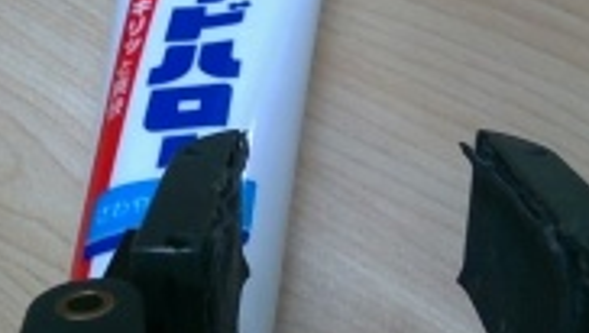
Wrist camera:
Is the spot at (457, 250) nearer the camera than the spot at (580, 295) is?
no
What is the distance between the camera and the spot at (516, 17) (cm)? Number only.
18.5
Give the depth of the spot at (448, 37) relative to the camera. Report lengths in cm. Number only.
18.4
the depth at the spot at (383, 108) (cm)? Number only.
17.7
